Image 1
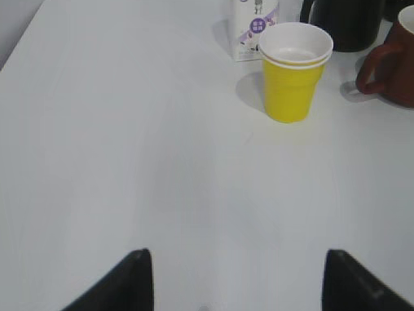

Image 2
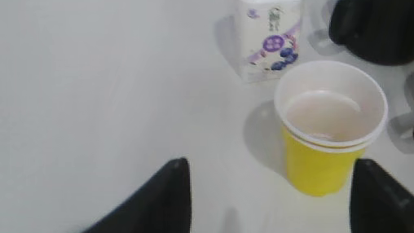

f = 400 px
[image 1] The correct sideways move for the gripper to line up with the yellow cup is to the right.
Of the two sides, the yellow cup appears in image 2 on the right.
